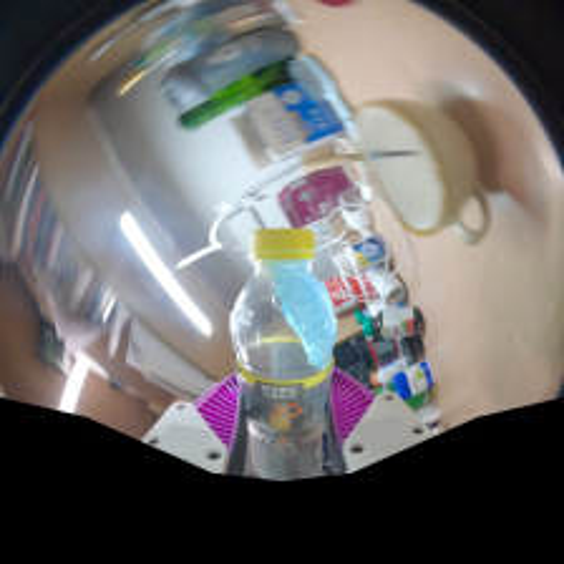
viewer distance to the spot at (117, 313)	39 centimeters
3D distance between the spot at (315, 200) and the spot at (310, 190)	3 centimeters
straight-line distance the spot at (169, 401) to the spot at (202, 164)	80 centimeters
